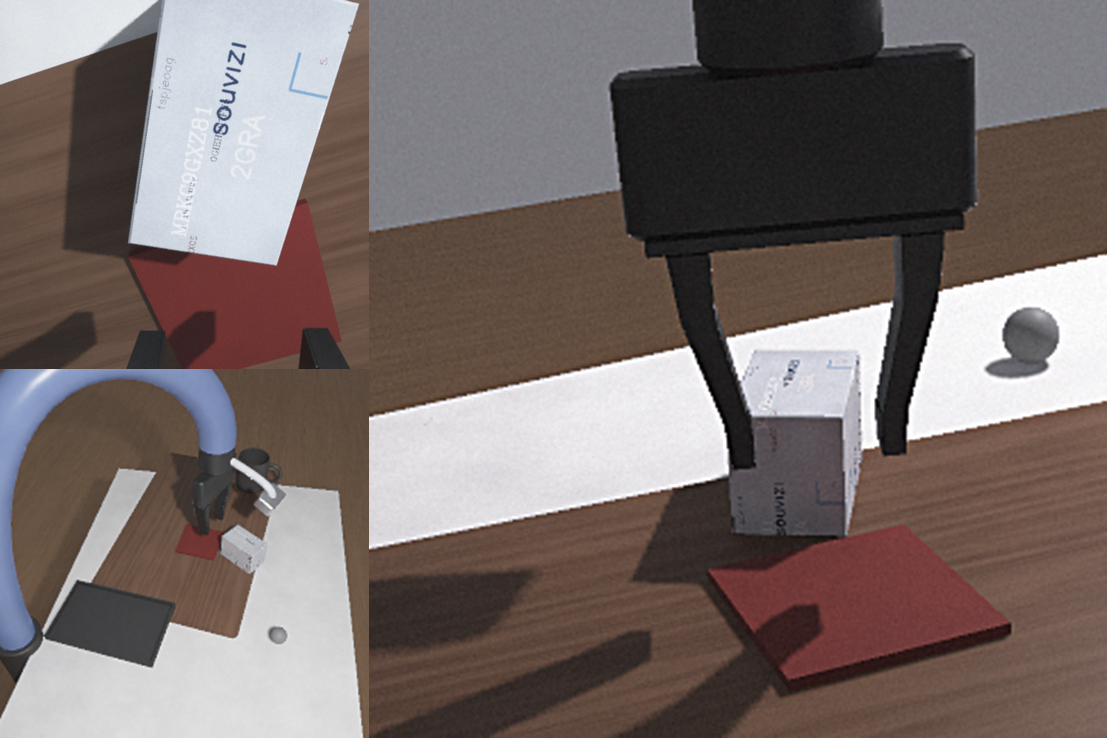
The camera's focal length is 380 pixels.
Operator: What's the z-distance of the box at (233,121) from the camera (cm)? Just the number.
Robot: 10.8
Operator: What's the z-distance of the tile at (239,300) from the camera (cm)? Just the number.
Robot: 19.6
Operator: What's the z-distance of the surface at (257,358) from the camera (cm)? Just the number.
Robot: 21.1
Operator: What's the z-distance of the surface at (145,83) from the camera (cm)? Just the number.
Robot: 16.1
Operator: What's the z-distance of the surface at (215,338) from the camera (cm)? Just the number.
Robot: 20.6
Operator: What's the z-distance of the surface at (9,276) from the camera (cm)? Just the number.
Robot: 20.0
Operator: what depth is the surface at (190,331) at
I need it in cm. Just the number.
Robot: 20.5
Operator: How far back from the lens is the surface at (100,244) (cm)? Just the number.
Robot: 19.1
